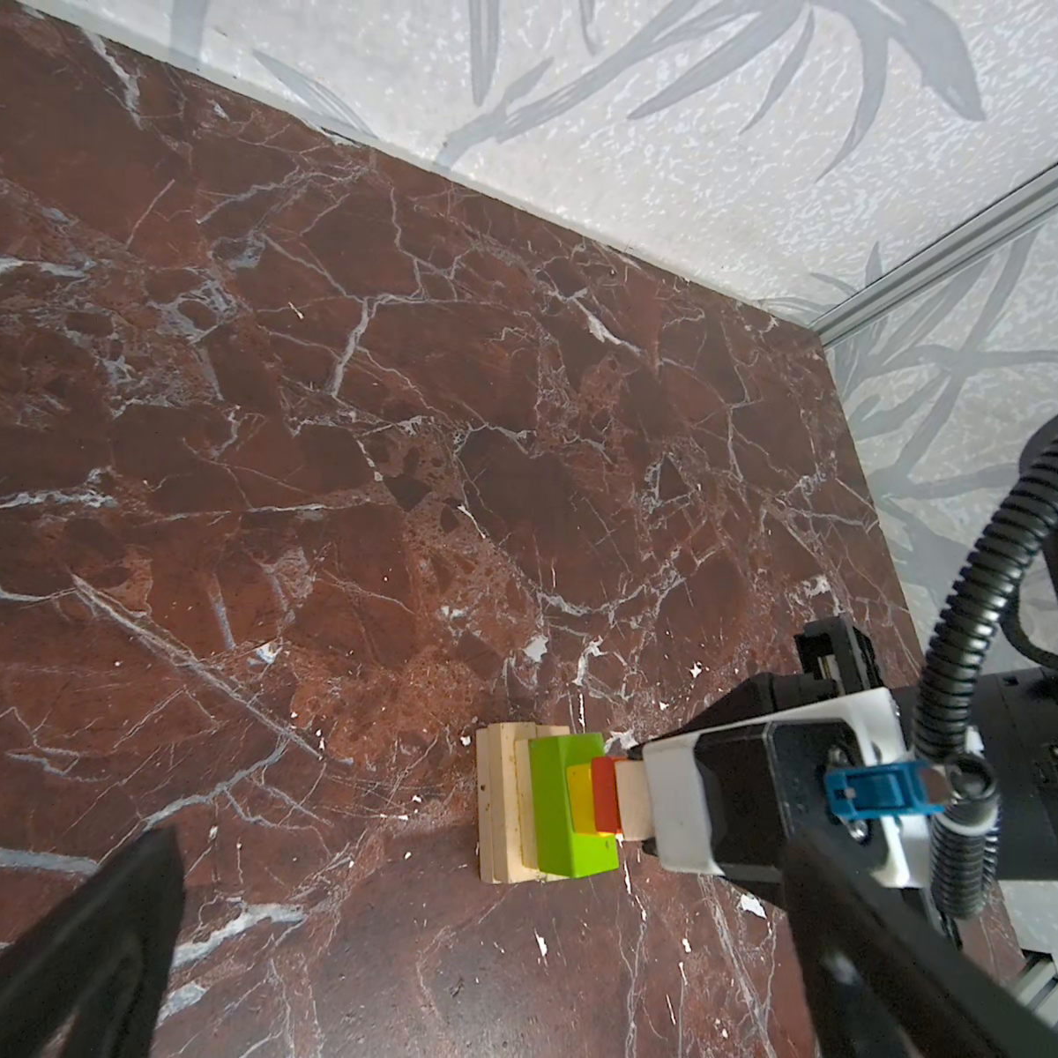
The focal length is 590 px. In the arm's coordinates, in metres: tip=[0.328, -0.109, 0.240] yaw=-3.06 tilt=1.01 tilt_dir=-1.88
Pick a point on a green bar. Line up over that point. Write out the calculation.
Green bar: pixel (572, 853)
Going straight down, the gripper lands at: (220, 841)
Offset right in the picture: about 0.147 m
Offset up in the picture: about -0.007 m
Picture right, in the arm's axes = (cos(yaw), sin(yaw)) = (cos(-3.06), sin(-3.06)) = (-0.997, -0.082)
Picture up, in the arm's axes = (-sin(yaw), cos(yaw)) = (0.082, -0.997)
Move = offset right * picture right + offset up * picture up = 0.147 * (-0.997, -0.082) + (-0.007) * (0.082, -0.997) = (-0.147, -0.005) m
Target = tip + move = (0.328, -0.109) + (-0.147, -0.005) = (0.181, -0.114) m
Distance to move = sqrt((-0.147)^2 + (-0.005)^2) = 0.147 m
Lined up before moving (within 0.02 m)? 0.147 >= 0.02, so no
